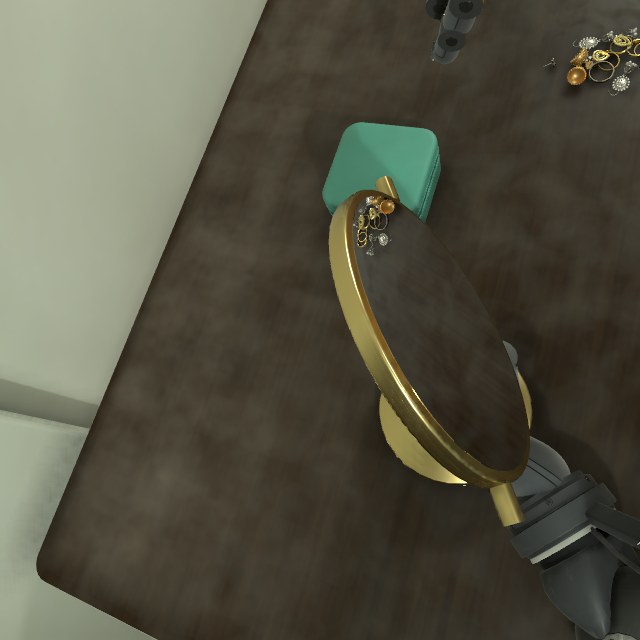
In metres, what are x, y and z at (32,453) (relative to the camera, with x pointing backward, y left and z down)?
(-0.519, 0.274, 0.127)

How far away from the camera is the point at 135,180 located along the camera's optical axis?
2.070ft

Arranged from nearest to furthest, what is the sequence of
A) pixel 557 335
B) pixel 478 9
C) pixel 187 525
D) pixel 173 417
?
pixel 478 9 → pixel 557 335 → pixel 187 525 → pixel 173 417

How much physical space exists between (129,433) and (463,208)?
39.8 cm

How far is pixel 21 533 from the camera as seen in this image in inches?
20.75

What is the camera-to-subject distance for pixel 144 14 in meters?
0.590

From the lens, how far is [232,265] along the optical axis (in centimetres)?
57.7

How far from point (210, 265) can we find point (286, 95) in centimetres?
22.2

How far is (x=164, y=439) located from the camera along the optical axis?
533mm

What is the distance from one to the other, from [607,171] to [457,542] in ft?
1.162

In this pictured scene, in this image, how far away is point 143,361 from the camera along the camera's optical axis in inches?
22.41

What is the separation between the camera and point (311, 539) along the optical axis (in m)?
0.465

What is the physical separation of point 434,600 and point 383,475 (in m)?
0.101

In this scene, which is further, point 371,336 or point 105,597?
point 105,597

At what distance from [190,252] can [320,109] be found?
0.217 m

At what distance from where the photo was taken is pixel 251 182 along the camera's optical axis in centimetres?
60.5

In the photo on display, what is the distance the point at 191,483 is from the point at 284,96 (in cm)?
43.9

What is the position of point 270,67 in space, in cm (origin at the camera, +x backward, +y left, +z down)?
(-65.4, 6.0, -30.3)

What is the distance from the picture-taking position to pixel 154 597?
48.6cm

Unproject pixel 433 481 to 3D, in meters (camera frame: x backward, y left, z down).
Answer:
(-0.424, -0.089, 0.126)

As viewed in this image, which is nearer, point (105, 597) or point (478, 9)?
point (478, 9)

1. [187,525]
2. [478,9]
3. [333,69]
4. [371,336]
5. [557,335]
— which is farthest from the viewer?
[333,69]

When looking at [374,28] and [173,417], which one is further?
[374,28]
